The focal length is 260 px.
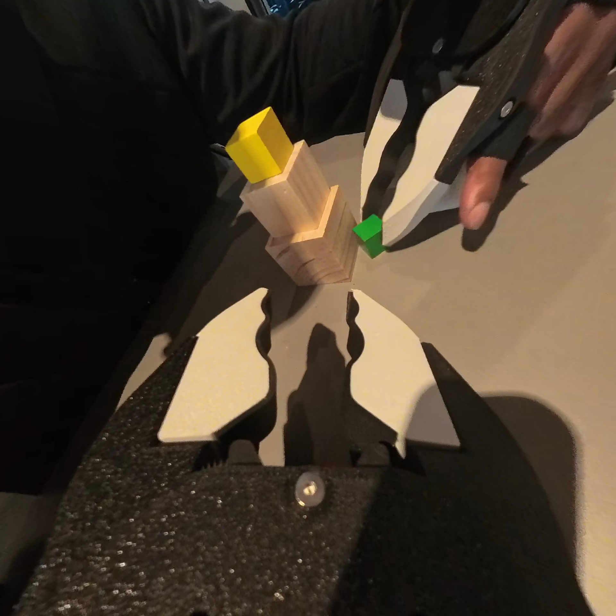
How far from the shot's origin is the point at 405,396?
0.232 ft

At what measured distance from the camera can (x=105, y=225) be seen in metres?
0.273

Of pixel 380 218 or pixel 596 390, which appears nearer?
pixel 596 390

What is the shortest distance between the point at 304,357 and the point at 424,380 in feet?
0.389

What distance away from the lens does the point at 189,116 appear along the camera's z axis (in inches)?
13.06

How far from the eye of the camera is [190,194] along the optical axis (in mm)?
384

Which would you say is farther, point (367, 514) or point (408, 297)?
point (408, 297)

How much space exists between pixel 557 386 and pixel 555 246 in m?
0.078

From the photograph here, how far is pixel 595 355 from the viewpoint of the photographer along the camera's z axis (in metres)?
0.112

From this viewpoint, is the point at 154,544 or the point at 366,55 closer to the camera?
the point at 154,544

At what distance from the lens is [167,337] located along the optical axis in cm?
29.7

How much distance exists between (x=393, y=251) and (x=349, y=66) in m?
0.221

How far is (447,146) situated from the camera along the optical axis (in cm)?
13.6

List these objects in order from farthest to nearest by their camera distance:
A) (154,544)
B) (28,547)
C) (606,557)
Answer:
(28,547), (606,557), (154,544)

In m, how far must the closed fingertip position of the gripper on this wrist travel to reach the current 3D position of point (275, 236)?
0.066

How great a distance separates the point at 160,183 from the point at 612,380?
0.424 meters

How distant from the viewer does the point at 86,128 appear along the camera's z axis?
0.239 m

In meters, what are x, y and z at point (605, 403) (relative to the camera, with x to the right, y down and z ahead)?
(0.119, 0.038, 0.103)

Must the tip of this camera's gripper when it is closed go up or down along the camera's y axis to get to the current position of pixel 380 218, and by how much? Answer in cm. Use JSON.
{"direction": "up", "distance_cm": 6.1}

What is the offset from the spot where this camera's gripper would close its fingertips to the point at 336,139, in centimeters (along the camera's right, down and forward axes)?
(3.8, -20.9, 19.2)

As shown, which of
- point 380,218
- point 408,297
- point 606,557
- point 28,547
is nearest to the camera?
point 606,557

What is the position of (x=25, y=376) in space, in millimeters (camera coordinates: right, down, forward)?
(-264, 64, 242)

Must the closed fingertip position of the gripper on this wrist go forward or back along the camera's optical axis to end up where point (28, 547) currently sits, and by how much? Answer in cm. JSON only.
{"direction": "forward", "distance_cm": 8.9}

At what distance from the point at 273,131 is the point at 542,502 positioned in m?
0.180

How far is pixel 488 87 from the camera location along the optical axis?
0.385 feet

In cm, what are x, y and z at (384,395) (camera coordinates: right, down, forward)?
(2.1, 2.4, 7.1)

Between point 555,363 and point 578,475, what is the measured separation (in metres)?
0.044
